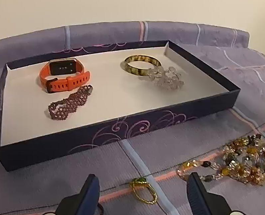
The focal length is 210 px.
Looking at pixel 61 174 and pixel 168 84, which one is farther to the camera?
pixel 168 84

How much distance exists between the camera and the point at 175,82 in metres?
0.291

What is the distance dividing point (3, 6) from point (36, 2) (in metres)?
0.065

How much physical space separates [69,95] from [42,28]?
200 mm

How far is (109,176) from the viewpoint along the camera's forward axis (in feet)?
0.550

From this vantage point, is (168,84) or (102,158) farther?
(168,84)

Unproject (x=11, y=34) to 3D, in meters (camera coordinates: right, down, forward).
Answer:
(-0.236, -0.148, 0.333)

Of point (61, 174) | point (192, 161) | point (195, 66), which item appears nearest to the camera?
point (61, 174)

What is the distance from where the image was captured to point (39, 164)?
0.553 ft

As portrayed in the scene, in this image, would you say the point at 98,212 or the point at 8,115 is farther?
the point at 8,115

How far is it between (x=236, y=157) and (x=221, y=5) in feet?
1.637

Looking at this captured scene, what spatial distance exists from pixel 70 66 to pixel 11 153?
176mm

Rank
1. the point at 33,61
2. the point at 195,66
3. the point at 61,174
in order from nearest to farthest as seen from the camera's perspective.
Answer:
the point at 61,174, the point at 33,61, the point at 195,66

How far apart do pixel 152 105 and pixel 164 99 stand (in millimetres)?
22

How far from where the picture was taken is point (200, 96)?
0.280 m

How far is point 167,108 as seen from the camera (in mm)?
203

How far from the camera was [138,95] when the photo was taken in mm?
268

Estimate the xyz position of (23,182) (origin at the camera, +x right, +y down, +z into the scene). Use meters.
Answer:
(-0.095, 0.062, 0.150)

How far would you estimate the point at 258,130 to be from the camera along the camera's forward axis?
0.766 feet

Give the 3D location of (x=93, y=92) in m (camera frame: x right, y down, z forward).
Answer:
(-0.051, -0.020, 0.266)

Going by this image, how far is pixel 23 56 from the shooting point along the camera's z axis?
13.56 inches

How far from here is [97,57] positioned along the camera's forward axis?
0.331 meters

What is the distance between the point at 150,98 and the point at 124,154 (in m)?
0.098
